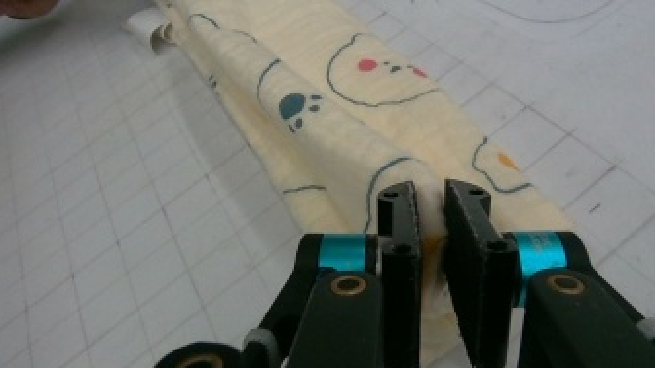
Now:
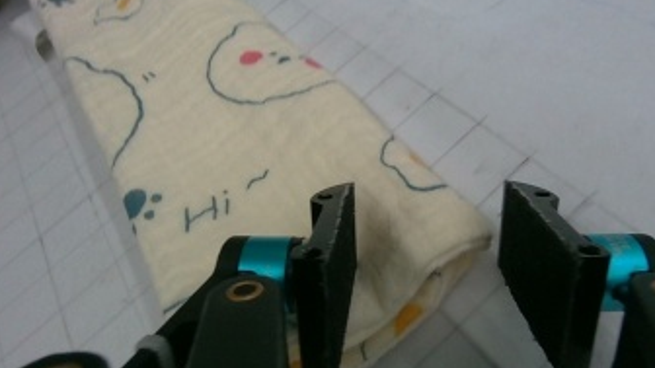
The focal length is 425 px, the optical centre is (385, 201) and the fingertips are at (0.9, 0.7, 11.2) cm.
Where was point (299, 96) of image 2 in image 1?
[407, 102]
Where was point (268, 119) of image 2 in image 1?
[379, 120]
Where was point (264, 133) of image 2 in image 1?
[375, 132]
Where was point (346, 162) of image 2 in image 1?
[442, 164]
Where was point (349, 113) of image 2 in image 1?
[449, 120]
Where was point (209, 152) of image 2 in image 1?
[329, 143]
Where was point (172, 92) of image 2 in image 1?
[294, 84]
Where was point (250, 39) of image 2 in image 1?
[366, 49]
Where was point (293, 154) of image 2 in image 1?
[398, 153]
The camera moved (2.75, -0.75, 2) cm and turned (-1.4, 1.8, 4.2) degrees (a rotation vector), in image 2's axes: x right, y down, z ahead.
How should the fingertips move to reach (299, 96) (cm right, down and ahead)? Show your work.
Match in image 1: (407, 102)
Lens distortion: small
Corrected for the turn = (407, 102) rotated by (1.4, -1.8, -4.2) degrees = (386, 90)
Shift in x = 386 − 299 = 87 px
Pixels from centre = 386 − 385 = 1 px
Depth = (focal length × move right − pixels from centre × move ahead) / shift = (425 × 2.75 − 1 × 2) / 87 = (1168.75 − 2) / 87 = 1166.75 / 87 = 13.4 cm
Right of the camera = (x − centre x) × depth / focal length = (299 − 385) × 13.4 / 425 = -2.7 cm
Down from the camera = (y − centre y) × depth / focal length = (96 − 201) × 13.4 / 425 = -3.3 cm
Offset = (right, down, depth) − fingertips = (-2.7, -3.3, 13.4) − (0.9, 0.7, 11.2) = (-3.6, -4.0, 2.2) cm
Between the fingers? no
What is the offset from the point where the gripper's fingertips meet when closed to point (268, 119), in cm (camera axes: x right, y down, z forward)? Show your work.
Match in image 1: (379, 120)
Lens distortion: small
Corrected for the turn = (379, 120) rotated by (1.4, -1.8, -4.2) degrees = (359, 110)
Shift in x = 359 − 268 = 91 px
Pixels from centre = 359 − 385 = -26 px
Depth = (focal length × move right − pixels from centre × move ahead) / shift = (425 × 2.75 − (-26) × 2) / 91 = (1168.75 − (-52)) / 91 = 1220.75 / 91 = 13.4 cm
Right of the camera = (x − centre x) × depth / focal length = (268 − 385) × 13.4 / 425 = -3.7 cm
Down from the camera = (y − centre y) × depth / focal length = (119 − 201) × 13.4 / 425 = -2.6 cm
Offset = (right, down, depth) − fingertips = (-3.7, -2.6, 13.4) − (0.9, 0.7, 11.2) = (-4.6, -3.3, 2.2) cm
Between the fingers? no
